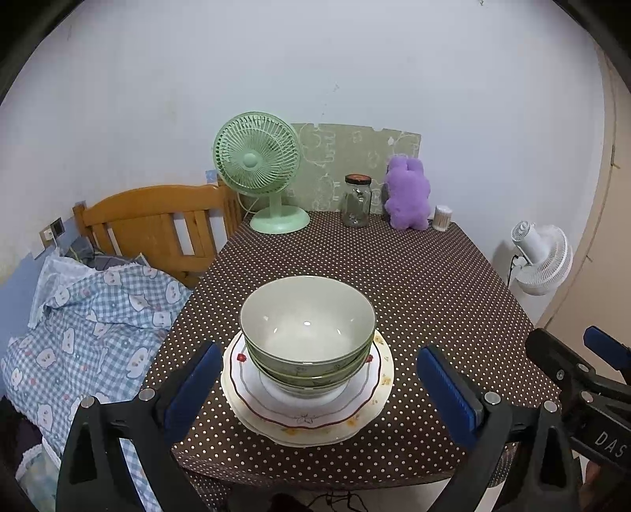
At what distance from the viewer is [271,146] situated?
45.8 centimetres

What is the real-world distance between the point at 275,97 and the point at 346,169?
31.1cm

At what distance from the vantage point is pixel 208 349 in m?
0.096

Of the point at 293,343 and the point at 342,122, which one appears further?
the point at 342,122

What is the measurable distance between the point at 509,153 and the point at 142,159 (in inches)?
51.83

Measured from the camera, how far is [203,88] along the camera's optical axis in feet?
1.697

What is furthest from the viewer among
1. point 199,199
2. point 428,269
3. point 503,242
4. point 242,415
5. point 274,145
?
point 503,242

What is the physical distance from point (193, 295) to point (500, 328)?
58.8cm

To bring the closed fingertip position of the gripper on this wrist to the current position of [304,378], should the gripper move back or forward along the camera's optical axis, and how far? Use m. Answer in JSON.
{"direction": "forward", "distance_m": 0.047}

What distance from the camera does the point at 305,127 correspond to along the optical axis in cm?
60.8

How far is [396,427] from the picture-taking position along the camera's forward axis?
0.236m

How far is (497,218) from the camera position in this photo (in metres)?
0.721

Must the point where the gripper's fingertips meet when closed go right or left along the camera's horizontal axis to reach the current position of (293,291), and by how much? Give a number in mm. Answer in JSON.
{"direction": "left", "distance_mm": 27}

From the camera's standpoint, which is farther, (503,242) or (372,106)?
(503,242)

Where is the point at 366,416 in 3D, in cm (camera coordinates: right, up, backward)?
(4.9, -14.5, -21.4)

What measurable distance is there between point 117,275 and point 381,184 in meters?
0.989

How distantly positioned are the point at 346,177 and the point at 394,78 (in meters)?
0.349

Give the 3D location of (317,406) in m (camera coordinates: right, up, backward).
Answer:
(-0.001, -0.133, -0.217)

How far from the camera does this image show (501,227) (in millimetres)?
739

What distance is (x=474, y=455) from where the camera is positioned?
1.64 inches

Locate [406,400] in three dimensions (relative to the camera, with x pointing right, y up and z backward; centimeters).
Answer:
(11.3, -16.2, -26.5)

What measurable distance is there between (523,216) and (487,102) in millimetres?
477

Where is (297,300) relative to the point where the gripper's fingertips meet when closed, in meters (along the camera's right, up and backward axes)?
(-0.022, 0.006, -0.131)

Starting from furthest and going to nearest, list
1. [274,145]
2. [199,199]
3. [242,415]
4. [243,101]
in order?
[199,199] > [243,101] > [274,145] > [242,415]

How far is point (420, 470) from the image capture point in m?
0.188

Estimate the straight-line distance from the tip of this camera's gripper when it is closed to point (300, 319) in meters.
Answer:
0.129
